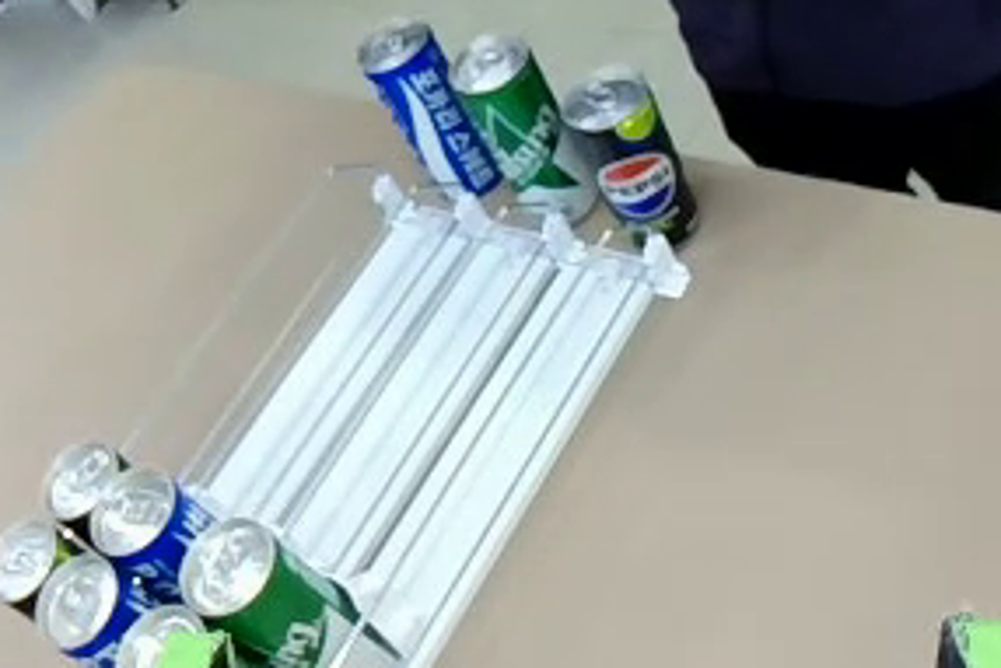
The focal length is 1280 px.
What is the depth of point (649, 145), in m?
0.723
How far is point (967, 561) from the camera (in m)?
0.592
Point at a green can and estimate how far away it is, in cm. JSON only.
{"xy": [502, 89], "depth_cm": 74.0}
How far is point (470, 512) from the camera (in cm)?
70.2
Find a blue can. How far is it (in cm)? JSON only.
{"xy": [400, 54], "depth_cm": 79.3}
